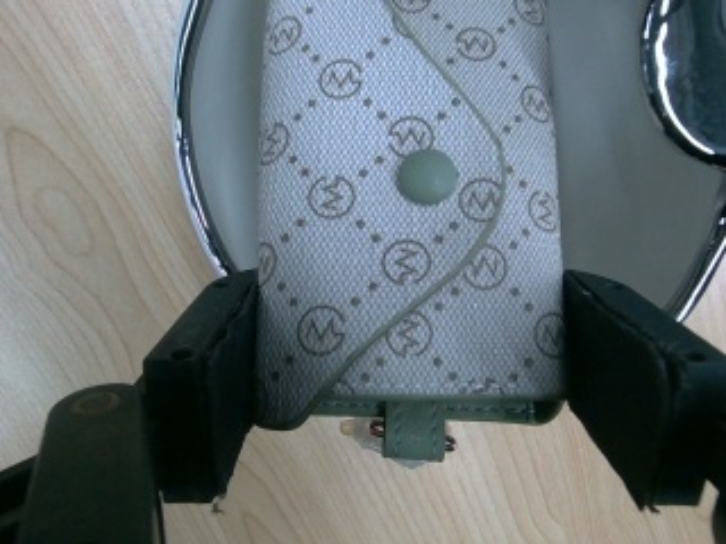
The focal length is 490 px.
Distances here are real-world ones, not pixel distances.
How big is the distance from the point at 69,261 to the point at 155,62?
0.240 feet

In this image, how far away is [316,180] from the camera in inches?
3.43

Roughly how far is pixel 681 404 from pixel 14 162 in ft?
0.615

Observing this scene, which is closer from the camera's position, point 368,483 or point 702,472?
point 702,472

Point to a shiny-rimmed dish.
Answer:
(615, 171)

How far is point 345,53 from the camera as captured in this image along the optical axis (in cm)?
9.1

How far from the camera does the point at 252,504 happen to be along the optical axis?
0.664ft

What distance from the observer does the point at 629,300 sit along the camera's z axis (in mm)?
81

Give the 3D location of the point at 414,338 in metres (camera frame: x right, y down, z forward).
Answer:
(0.009, 0.011, 0.084)

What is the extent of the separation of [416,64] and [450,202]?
0.088 feet

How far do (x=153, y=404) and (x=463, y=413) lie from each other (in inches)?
1.97

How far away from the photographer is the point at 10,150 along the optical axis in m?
0.157

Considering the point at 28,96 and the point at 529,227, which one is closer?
the point at 529,227

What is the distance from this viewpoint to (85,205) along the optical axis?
0.166m

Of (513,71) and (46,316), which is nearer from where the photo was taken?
(513,71)

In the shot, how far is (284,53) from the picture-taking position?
91 mm

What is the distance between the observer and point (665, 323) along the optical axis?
74 millimetres

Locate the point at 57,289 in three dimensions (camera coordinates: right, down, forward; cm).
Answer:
(-10.4, 0.6, 16.8)
